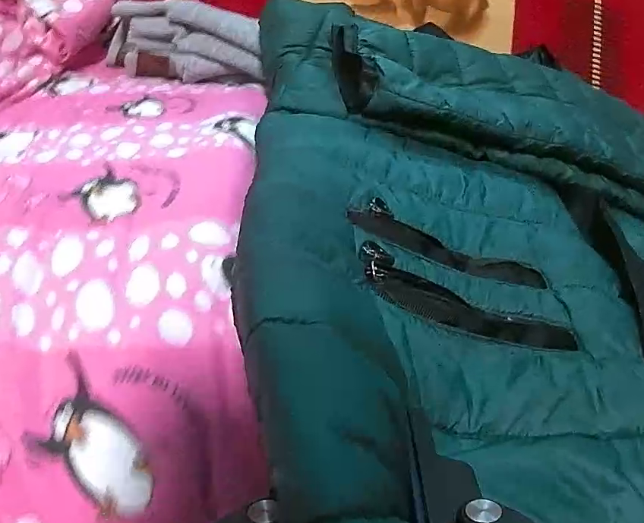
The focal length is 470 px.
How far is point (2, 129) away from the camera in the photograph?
11.88 inches

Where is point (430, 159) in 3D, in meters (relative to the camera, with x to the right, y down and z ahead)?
(0.065, -0.064, 0.277)

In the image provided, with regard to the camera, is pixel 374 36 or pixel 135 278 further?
pixel 374 36

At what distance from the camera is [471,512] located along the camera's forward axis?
74 millimetres

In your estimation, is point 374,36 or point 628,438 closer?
point 628,438

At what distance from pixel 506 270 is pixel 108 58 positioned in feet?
1.497

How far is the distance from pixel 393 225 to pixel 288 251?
0.218 feet

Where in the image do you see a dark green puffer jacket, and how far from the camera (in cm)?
(497, 303), 19.2 cm

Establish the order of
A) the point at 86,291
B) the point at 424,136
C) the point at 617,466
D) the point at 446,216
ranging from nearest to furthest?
the point at 617,466 < the point at 86,291 < the point at 446,216 < the point at 424,136

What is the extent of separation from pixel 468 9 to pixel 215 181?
442 mm

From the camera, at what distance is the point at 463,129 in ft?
0.973

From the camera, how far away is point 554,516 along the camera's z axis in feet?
0.396

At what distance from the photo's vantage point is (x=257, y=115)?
33.9 centimetres

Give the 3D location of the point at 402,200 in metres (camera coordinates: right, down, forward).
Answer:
(0.040, -0.031, 0.231)

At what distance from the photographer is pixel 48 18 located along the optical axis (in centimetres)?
36.2

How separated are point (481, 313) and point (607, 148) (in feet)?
0.800

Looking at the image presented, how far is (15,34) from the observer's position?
0.348m

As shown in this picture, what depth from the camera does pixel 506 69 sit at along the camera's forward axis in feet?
1.155
